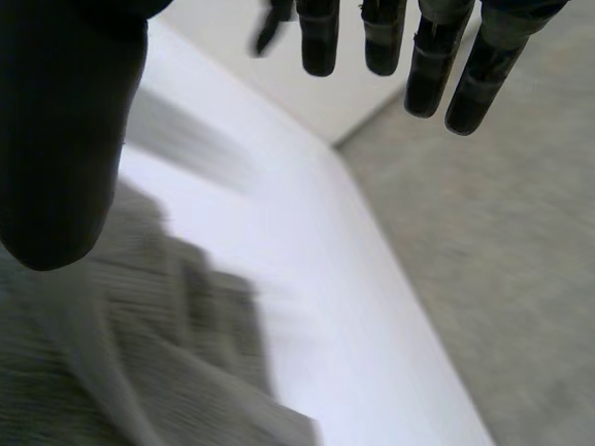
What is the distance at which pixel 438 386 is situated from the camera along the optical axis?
528 millimetres

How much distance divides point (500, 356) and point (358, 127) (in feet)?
1.714

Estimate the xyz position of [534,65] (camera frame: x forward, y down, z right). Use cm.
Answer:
(67.4, -26.7, 40.2)

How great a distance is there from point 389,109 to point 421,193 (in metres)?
0.214

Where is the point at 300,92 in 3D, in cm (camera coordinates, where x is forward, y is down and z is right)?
(75.2, -24.3, 0.6)

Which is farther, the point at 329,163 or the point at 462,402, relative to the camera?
the point at 329,163

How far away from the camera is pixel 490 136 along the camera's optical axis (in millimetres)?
688

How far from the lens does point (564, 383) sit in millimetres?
523

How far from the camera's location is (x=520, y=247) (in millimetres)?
605

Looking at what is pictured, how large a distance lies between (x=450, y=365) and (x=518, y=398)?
0.097 metres

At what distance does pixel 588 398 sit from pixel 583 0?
0.615 meters

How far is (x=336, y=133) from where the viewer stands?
861mm

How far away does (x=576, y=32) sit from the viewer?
2.114 ft

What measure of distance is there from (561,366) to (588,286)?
0.112m

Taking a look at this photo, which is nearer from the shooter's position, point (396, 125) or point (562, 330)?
point (562, 330)

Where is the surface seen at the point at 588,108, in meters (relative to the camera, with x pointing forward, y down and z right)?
(0.600, -0.173, 0.439)

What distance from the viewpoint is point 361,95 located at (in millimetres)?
802

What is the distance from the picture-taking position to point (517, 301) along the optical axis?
1.927 ft

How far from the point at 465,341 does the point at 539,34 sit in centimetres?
53.5

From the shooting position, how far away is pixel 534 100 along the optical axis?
656mm
